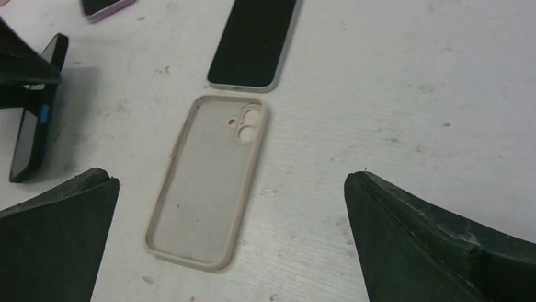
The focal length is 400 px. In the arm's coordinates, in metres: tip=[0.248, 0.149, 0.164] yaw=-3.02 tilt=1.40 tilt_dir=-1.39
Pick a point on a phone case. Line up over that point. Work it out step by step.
Phone case: at (200, 204)
Going straight down, the gripper lands at: (300, 263)
Error right in the image ≈ -0.078 m
Error up in the image ≈ 0.051 m
Image right, in the arm's axes = (cos(yaw), sin(yaw)) = (cos(-3.02), sin(-3.02)) = (-0.993, -0.121)
Image up, in the arm's axes = (-sin(yaw), cos(yaw)) = (0.121, -0.993)
Move = error right × image right + error up × image up = -0.078 × (-0.993, -0.121) + 0.051 × (0.121, -0.993) = (0.084, -0.041) m
New position = tip + move = (0.248, 0.149) + (0.084, -0.041) = (0.332, 0.108) m
Distance to move = √(0.084² + (-0.041)²) = 0.093 m
Lined up before moving (within 0.02 m)? 0.093 ≥ 0.02, so no
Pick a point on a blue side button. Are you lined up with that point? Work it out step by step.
Blue side button: at (46, 108)
Going straight down, the gripper lands at: (300, 263)
Error right in the image ≈ -0.222 m
Error up in the image ≈ 0.144 m
Image right, in the arm's axes = (cos(yaw), sin(yaw)) = (cos(-3.02), sin(-3.02)) = (-0.993, -0.121)
Image up, in the arm's axes = (-sin(yaw), cos(yaw)) = (0.121, -0.993)
Move = error right × image right + error up × image up = -0.222 × (-0.993, -0.121) + 0.144 × (0.121, -0.993) = (0.238, -0.116) m
New position = tip + move = (0.248, 0.149) + (0.238, -0.116) = (0.486, 0.033) m
Distance to move = √(0.238² + (-0.116)²) = 0.265 m
Lined up (within 0.02 m)? 0.265 ≥ 0.02, so no
